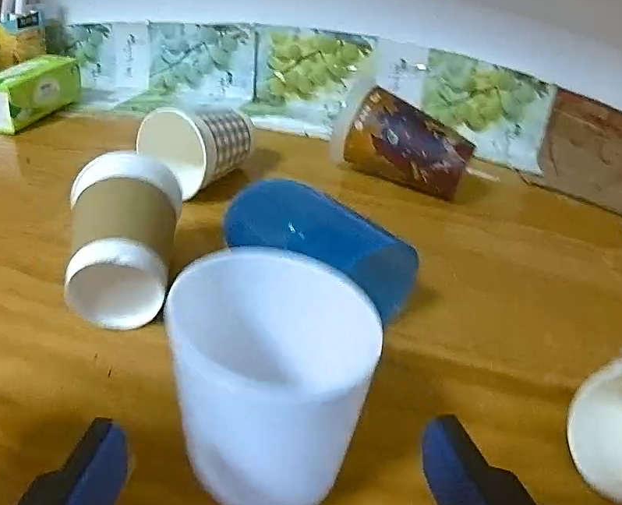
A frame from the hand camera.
<question>Distance of pixel (448, 425) relative to the desk at (478, 382)? (in mm)</question>
<answer>154</answer>
<question>Between pixel (201, 288) and pixel (313, 115), what's the distance? (in mm)</question>
<answer>456</answer>
<question>So how far away from us is pixel (93, 365) in this picture? (in mm)</question>
<answer>224</answer>
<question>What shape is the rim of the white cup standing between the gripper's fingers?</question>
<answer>Round</answer>
<question>Pixel (132, 168) — depth? (in mm)</question>
<answer>261</answer>
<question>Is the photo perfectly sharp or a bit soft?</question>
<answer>A bit soft and blurry</answer>
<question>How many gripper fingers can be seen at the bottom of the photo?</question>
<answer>Two</answer>
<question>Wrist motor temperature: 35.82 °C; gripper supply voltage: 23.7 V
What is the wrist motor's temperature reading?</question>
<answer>The wrist motor's temperature reads 35.82 °C.</answer>
